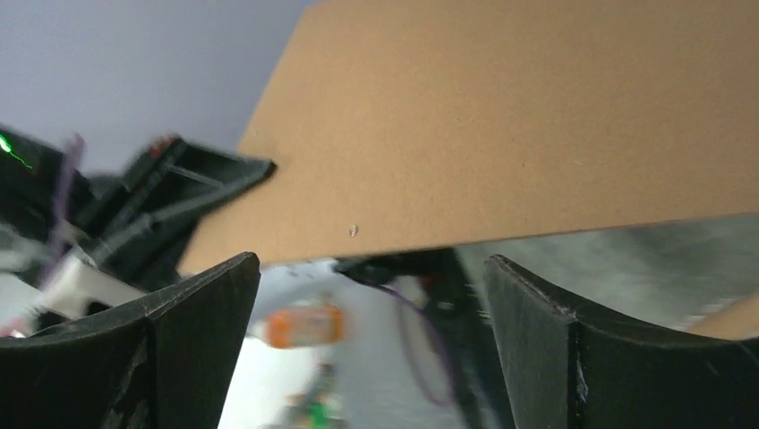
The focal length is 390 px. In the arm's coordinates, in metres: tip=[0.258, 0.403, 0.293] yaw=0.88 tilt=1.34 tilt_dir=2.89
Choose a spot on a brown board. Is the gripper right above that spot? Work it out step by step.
Brown board: pixel (483, 120)
Where the gripper would land: (706, 276)
Error right in the picture ~ 0.005 m (as if seen from straight overhead; perspective puts the point's pixel left of the landing spot)
Error up in the picture ~ 0.070 m
Picture right, in the arm's axes = (cos(yaw), sin(yaw)) = (cos(0.88), sin(0.88)) = (0.637, 0.771)
Picture up, in the arm's axes = (-sin(yaw), cos(yaw)) = (-0.771, 0.637)
Move = error right * picture right + error up * picture up = 0.005 * (0.637, 0.771) + 0.070 * (-0.771, 0.637) = (-0.051, 0.048) m
Target = tip + move = (0.258, 0.403) + (-0.051, 0.048) = (0.207, 0.451) m
Length of the move = sqrt((-0.051)**2 + 0.048**2) = 0.070 m
Lined up (within 0.02 m)? 0.070 >= 0.02, so no
